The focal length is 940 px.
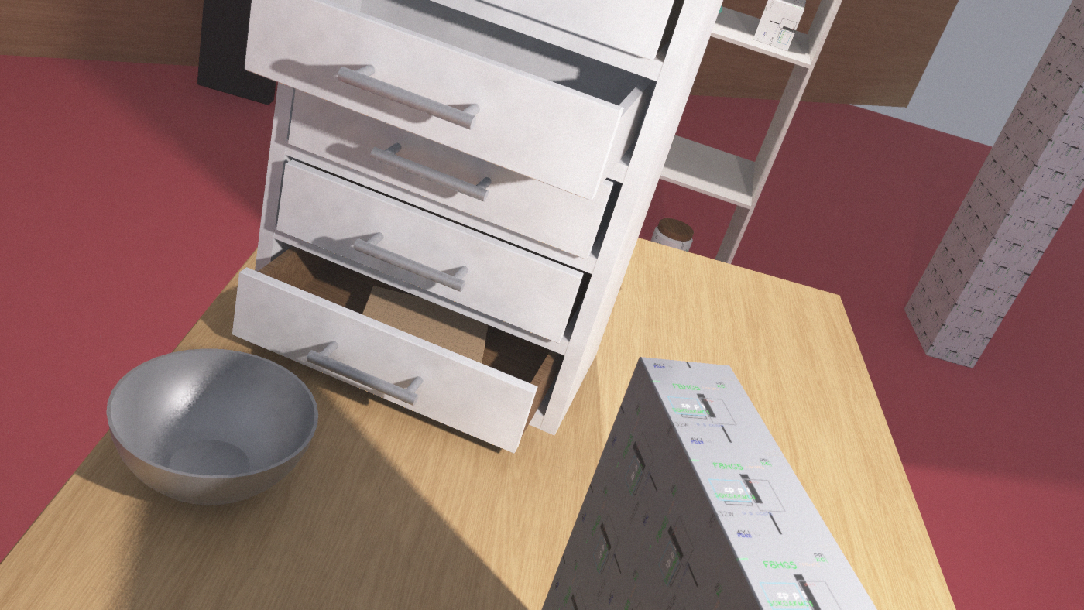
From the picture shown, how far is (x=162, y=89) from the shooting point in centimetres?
294.1

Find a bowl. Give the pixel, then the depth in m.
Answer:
(210, 424), 0.830 m

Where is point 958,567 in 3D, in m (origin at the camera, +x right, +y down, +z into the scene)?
(0.877, 0.553, 1.972)

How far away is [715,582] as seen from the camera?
1.455ft

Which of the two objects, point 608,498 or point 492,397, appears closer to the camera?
point 608,498

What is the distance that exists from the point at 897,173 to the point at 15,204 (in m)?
3.544

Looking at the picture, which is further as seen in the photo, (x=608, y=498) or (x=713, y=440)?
(x=608, y=498)

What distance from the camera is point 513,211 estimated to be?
0.851 m

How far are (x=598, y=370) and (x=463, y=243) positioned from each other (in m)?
0.279

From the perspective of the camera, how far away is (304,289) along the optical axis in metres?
1.031

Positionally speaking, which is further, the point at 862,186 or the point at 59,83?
the point at 862,186

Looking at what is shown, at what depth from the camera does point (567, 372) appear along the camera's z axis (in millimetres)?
923

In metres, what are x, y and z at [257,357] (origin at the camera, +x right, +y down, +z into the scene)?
(-0.253, 0.046, 0.833)

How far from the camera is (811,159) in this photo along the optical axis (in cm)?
409.9

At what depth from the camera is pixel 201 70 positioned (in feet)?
9.887

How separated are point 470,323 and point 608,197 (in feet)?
0.805

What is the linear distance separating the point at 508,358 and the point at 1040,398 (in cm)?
228.1

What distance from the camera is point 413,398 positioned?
33.67 inches
